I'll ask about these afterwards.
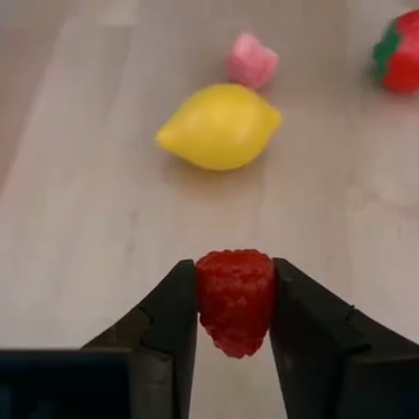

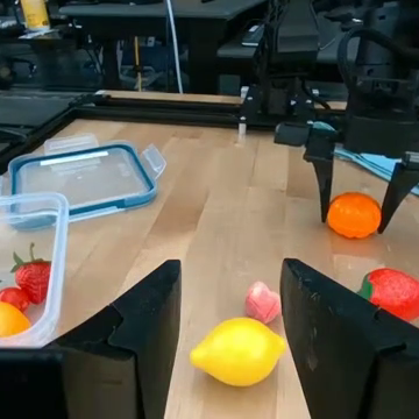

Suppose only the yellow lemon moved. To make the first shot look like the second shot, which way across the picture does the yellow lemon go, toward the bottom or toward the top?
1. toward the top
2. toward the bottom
2
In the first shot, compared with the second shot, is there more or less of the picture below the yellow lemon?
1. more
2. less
1
